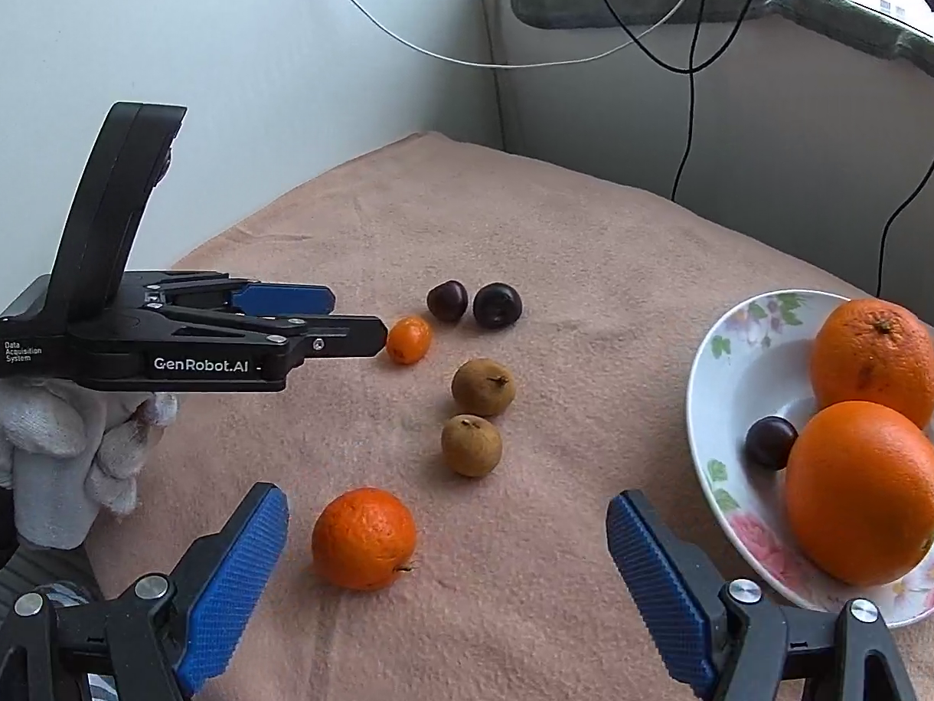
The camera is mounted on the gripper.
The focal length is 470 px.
**Let's figure out how wide the tangerine at 363,538 is.**
About 1.5 in across.

**How much distance separates the camera from the dark plum at 770,443?**
About 6.3 in from the camera.

**Say how far the tangerine at 363,538 is from the dark plum at 770,443.**
I'd say 6.6 in.

